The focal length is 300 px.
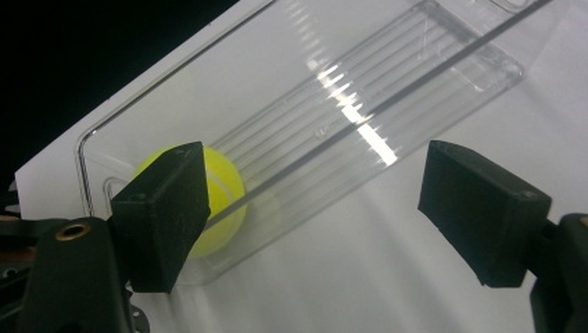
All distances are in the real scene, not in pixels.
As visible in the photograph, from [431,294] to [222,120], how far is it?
0.617 ft

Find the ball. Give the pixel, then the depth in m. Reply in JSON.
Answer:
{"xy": [225, 189], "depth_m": 0.172}

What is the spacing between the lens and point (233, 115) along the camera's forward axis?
0.24 metres

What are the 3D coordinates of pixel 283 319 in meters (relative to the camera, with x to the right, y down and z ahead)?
(-0.005, 0.090, 0.177)

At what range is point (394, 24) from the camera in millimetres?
228

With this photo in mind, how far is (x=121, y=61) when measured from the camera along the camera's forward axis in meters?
0.94

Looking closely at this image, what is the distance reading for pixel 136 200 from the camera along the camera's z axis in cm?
6.8

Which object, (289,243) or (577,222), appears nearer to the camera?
(577,222)

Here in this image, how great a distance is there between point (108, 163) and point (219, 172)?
76 mm

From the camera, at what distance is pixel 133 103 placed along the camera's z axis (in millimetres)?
180

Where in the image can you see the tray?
[388, 97]

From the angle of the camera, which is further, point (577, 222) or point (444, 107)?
point (444, 107)

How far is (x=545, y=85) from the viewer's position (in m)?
0.18

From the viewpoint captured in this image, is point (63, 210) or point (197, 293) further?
point (63, 210)

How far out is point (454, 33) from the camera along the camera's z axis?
8.21 inches

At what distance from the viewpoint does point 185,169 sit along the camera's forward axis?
0.281ft

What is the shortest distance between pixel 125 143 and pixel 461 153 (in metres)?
0.19

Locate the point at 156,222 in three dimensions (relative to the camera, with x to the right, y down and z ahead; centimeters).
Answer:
(-3.2, 1.3, 6.9)

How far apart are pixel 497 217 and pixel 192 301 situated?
19.0 cm
